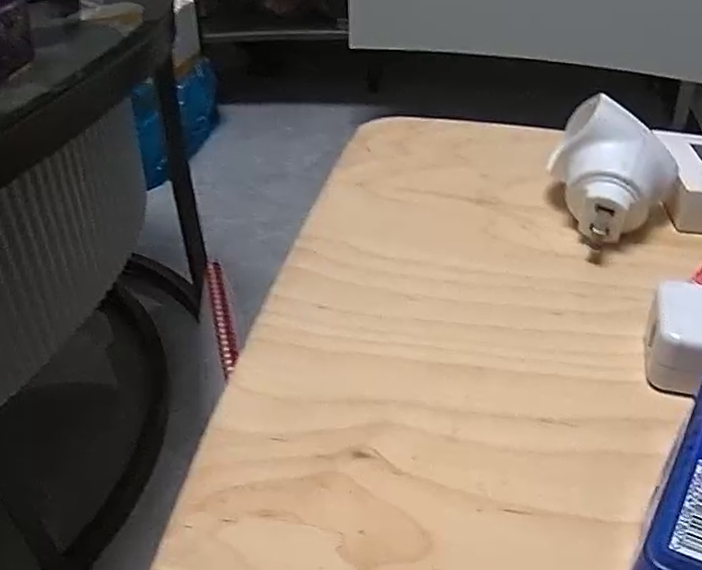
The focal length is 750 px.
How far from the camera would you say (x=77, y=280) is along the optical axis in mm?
541

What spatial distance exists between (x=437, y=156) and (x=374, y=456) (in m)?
0.23

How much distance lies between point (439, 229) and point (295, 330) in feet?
0.32

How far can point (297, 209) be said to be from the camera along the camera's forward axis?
1.14m

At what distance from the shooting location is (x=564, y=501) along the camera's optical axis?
8.68 inches

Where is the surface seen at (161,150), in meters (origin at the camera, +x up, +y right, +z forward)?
(0.229, -0.315, 1.195)

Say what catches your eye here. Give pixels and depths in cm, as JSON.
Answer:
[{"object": "cluttered table", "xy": [446, 473], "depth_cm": 23.3}]

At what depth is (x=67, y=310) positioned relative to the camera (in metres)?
0.54

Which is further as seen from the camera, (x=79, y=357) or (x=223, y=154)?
(x=223, y=154)

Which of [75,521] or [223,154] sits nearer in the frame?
[75,521]

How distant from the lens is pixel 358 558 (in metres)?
0.21

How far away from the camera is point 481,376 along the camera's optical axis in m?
0.27

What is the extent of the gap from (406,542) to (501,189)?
0.737ft

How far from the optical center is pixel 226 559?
21.1cm

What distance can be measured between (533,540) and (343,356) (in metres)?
0.11

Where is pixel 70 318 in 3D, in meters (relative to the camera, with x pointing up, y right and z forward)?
(-0.016, -0.214, 0.540)

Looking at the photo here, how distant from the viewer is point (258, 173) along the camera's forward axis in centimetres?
124.5

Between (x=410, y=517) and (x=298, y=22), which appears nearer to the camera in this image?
(x=410, y=517)
